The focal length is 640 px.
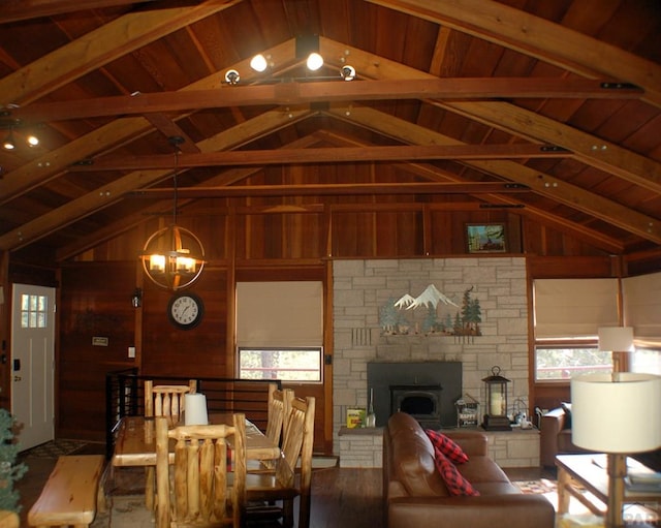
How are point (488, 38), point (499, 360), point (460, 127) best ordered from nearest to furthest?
1. point (488, 38)
2. point (460, 127)
3. point (499, 360)

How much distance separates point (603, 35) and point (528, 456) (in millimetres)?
5092

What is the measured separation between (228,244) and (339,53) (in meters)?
3.46

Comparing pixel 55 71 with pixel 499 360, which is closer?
pixel 55 71

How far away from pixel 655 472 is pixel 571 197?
3274mm

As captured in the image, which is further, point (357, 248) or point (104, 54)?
point (357, 248)

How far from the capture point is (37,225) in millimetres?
7617

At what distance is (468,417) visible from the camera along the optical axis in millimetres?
7969

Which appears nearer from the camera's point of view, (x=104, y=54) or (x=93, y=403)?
(x=104, y=54)

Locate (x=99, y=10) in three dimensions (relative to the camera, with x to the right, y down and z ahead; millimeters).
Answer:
(-1662, -1822, 4582)

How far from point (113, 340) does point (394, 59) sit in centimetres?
554

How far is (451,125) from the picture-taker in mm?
6871

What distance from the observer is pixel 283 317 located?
8.51 m

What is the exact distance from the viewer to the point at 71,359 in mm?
9039

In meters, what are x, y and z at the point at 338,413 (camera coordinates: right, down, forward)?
(0.10, 1.92, 8.17)

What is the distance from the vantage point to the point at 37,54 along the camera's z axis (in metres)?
4.82

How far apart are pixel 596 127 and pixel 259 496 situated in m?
4.17

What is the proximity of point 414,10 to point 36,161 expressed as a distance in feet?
12.7

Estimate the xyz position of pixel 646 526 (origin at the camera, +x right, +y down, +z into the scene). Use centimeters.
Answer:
(178, 148, 360)

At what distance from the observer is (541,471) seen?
24.1 ft

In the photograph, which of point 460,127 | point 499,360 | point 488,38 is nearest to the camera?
point 488,38

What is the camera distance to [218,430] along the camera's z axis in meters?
3.21

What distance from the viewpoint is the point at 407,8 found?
464 cm
